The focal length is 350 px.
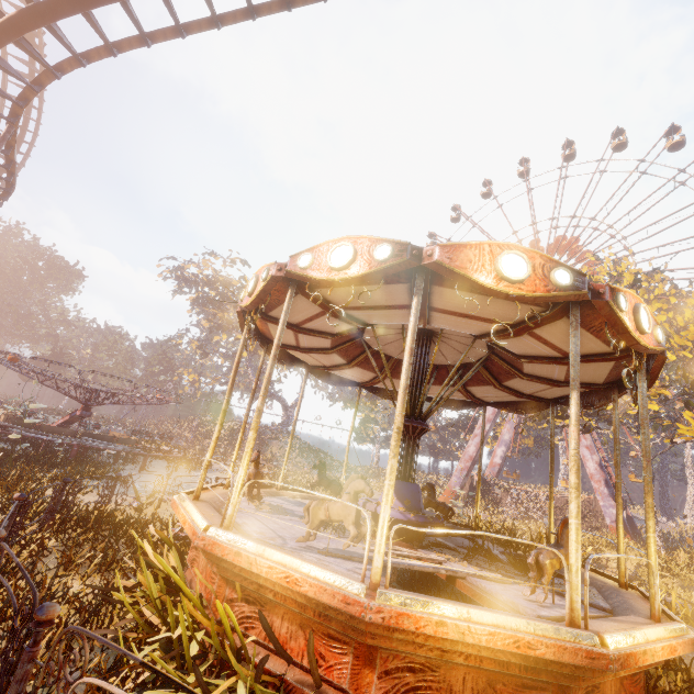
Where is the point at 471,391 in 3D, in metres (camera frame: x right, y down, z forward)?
(3.25, 1.15, 9.15)

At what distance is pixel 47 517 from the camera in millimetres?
6767

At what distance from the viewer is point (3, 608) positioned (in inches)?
176

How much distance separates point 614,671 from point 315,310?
17.4 feet

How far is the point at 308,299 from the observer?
551cm

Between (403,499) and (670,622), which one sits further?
(403,499)

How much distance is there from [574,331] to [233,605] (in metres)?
5.02

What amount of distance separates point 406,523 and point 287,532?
87.1 inches

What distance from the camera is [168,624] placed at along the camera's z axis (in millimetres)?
4024

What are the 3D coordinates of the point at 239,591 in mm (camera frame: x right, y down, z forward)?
(-1199, 2737, 3926)

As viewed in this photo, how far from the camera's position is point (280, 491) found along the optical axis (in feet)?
29.9

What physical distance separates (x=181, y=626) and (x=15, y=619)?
4.52ft

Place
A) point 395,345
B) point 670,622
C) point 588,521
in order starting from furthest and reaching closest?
point 588,521 > point 395,345 > point 670,622

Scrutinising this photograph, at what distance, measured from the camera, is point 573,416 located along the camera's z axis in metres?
3.85

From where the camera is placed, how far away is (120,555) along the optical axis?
7.08 m

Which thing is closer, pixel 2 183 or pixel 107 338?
pixel 2 183

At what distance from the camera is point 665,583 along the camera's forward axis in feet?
57.2

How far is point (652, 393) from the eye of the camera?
1907 cm

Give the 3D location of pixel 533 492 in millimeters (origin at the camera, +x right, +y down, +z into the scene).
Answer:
(18198, 14210, 34357)

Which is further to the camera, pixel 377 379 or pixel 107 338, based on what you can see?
pixel 107 338

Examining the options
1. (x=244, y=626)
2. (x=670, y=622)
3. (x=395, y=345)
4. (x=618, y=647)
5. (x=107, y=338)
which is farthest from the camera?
(x=107, y=338)

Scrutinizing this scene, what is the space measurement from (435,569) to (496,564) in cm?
181

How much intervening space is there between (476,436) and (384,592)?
125 feet
